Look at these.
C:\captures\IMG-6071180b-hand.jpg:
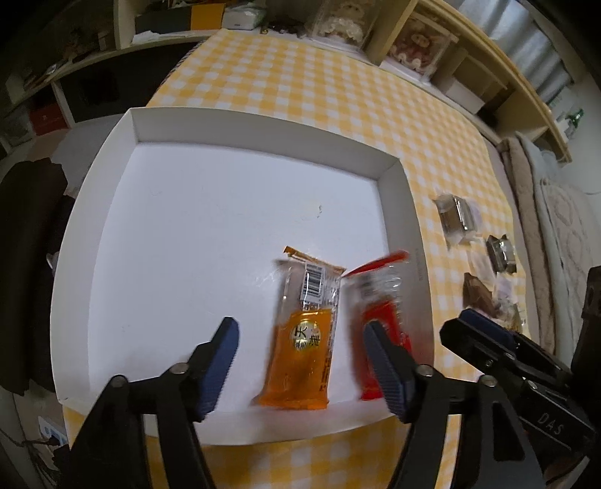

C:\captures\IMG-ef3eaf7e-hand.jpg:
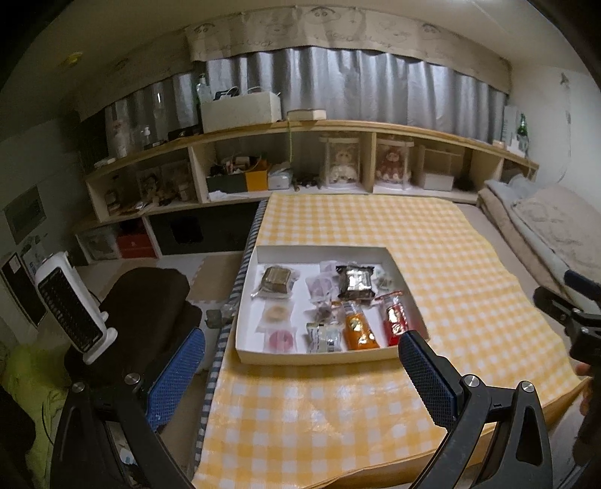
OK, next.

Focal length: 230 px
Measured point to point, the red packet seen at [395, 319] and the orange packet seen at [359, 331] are 7.4 cm apart.
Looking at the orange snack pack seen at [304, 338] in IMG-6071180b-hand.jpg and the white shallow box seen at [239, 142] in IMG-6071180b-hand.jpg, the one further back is the white shallow box.
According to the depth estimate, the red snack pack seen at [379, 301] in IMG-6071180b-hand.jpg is 20.0 cm from the camera.
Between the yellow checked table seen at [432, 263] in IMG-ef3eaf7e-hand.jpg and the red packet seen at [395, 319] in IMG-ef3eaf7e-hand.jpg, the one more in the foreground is the red packet.
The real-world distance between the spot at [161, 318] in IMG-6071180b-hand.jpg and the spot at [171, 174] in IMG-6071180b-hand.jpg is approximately 14.0 cm.
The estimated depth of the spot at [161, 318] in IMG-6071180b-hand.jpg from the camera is 16.2 cm.
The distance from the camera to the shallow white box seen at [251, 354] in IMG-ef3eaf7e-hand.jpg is 32.7 cm.
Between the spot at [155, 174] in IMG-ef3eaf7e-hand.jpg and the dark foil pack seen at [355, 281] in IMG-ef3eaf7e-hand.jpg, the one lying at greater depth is the spot at [155, 174] in IMG-ef3eaf7e-hand.jpg.
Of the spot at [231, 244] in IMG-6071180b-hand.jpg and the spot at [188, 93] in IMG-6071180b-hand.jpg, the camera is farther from the spot at [188, 93] in IMG-6071180b-hand.jpg.
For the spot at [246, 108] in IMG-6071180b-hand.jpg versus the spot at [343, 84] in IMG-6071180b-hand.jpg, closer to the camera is the spot at [246, 108] in IMG-6071180b-hand.jpg.
